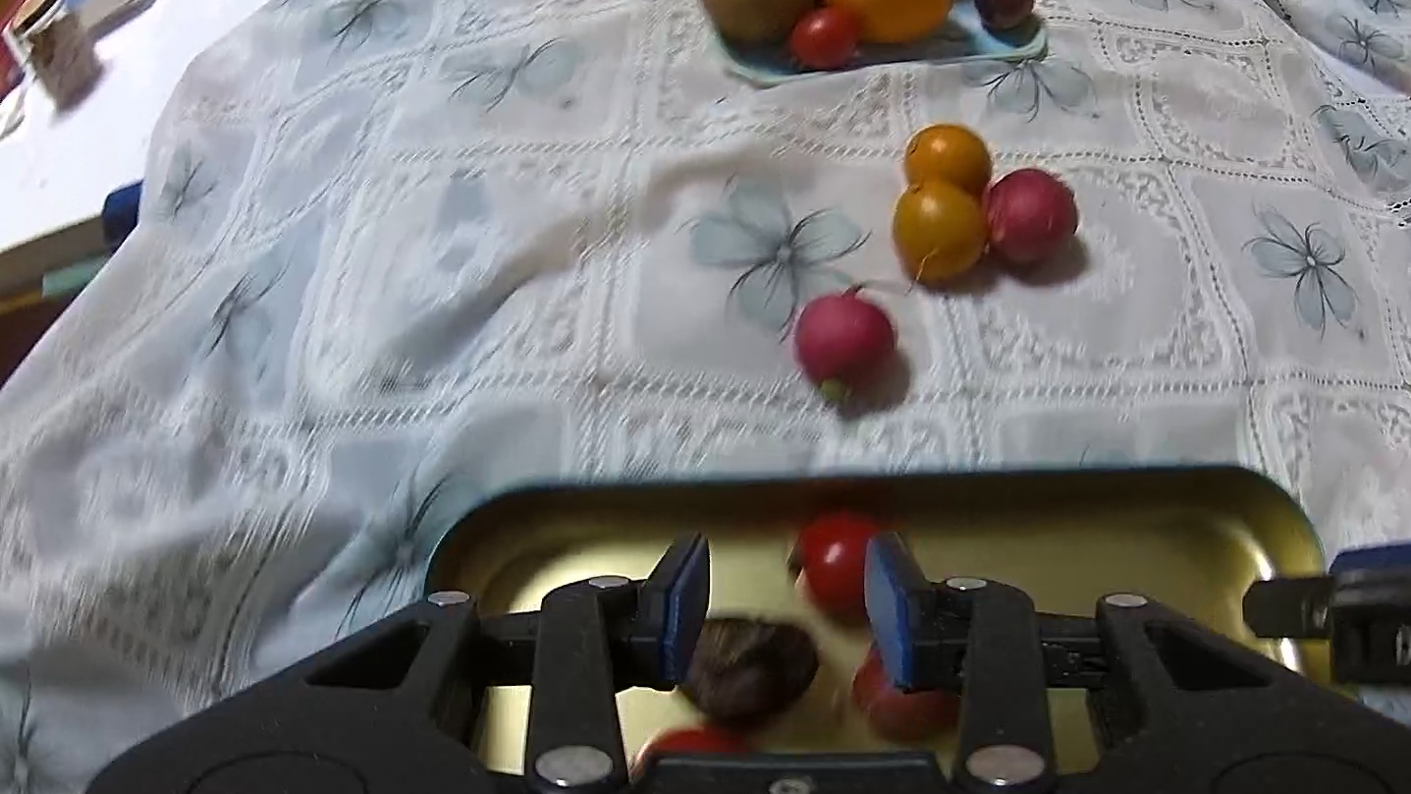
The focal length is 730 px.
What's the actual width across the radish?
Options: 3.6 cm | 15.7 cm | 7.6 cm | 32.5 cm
3.6 cm
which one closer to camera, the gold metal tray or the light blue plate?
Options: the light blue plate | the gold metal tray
the gold metal tray
